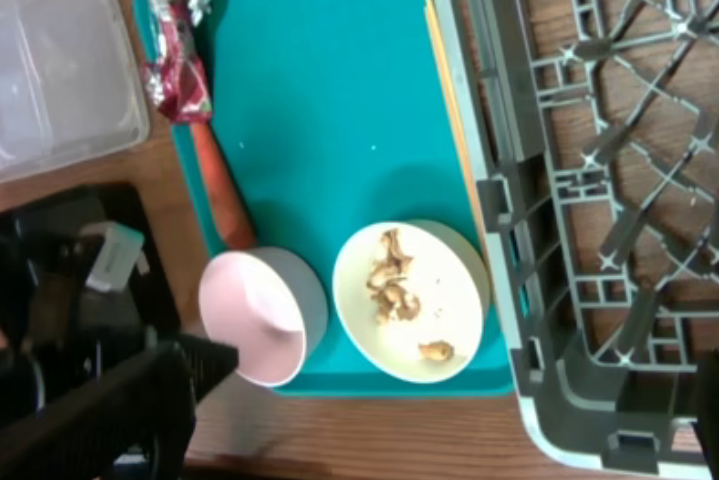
Q1. I want to know the distance between the gripper fingertips and the teal tray at (333, 134). I need it in cm.
A1. 39.9

